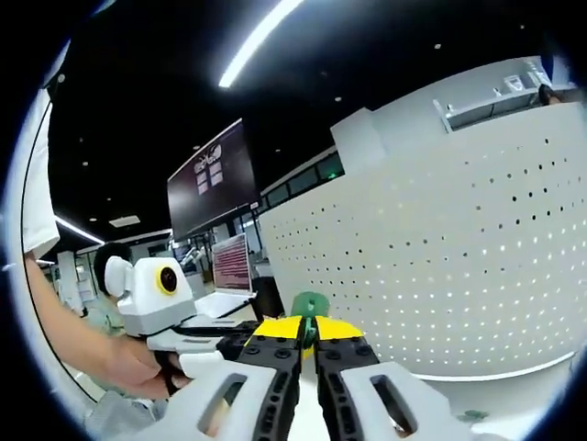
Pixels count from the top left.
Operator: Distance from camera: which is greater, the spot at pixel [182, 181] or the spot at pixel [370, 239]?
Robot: The spot at pixel [182, 181].
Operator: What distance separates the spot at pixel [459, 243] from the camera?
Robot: Around 17.7 cm.
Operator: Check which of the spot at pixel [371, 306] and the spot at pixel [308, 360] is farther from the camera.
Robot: The spot at pixel [308, 360].
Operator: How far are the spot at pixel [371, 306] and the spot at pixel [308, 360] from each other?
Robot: Around 24.4 cm.
